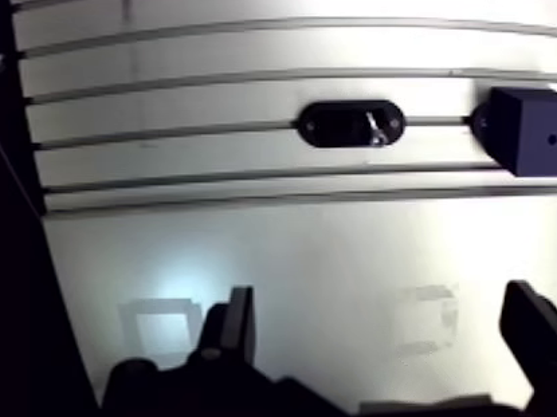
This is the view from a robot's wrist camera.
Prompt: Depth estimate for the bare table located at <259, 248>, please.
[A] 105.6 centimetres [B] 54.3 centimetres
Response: [B] 54.3 centimetres

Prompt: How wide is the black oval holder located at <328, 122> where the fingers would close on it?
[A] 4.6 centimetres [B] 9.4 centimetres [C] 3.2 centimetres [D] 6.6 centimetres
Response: [A] 4.6 centimetres

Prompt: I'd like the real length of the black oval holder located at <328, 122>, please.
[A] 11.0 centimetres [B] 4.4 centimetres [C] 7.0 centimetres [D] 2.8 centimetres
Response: [A] 11.0 centimetres

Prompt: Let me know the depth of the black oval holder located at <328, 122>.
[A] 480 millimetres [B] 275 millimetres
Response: [A] 480 millimetres

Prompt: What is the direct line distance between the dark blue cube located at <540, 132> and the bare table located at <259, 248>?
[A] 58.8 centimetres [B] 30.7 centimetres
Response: [B] 30.7 centimetres

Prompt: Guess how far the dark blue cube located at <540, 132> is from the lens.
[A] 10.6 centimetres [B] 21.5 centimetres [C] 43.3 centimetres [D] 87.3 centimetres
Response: [C] 43.3 centimetres

